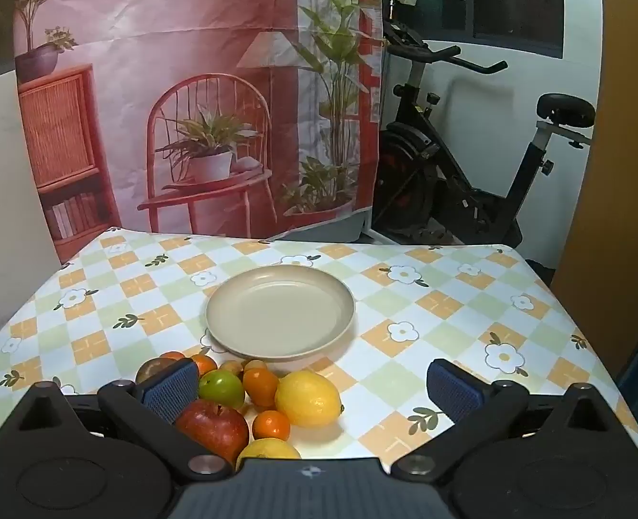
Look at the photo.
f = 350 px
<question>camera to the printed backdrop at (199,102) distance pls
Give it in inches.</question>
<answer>approx. 36.2 in</answer>
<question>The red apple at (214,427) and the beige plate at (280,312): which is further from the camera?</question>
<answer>the beige plate</answer>
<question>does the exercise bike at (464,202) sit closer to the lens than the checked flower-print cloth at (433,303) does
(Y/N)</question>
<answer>N</answer>
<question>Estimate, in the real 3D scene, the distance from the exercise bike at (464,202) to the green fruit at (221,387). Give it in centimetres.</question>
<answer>approx. 101.7 cm</answer>
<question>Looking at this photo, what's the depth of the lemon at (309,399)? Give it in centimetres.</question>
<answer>approx. 30.9 cm</answer>
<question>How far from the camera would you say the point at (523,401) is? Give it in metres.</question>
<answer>approx. 0.072 m</answer>
